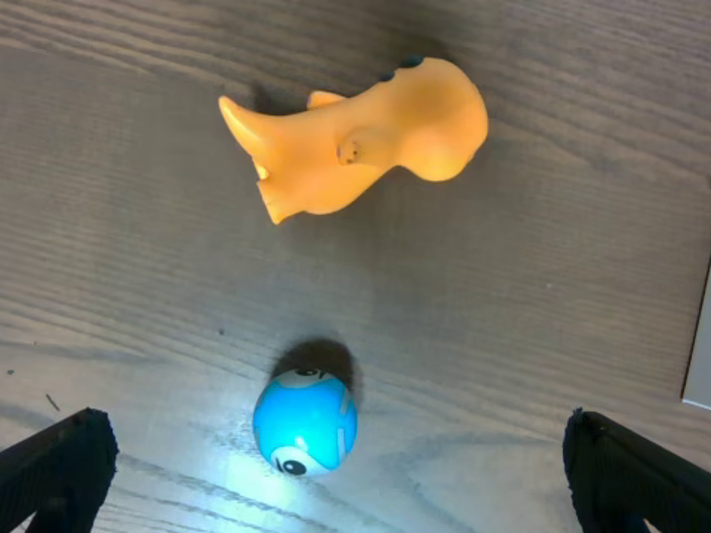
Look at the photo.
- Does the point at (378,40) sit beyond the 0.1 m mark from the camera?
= yes
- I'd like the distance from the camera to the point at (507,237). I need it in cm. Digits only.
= 31.9
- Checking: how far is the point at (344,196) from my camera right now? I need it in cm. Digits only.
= 26.6
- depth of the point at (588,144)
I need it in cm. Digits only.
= 32.6
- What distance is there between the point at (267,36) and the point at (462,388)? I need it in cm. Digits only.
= 26.4
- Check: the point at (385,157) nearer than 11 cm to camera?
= no
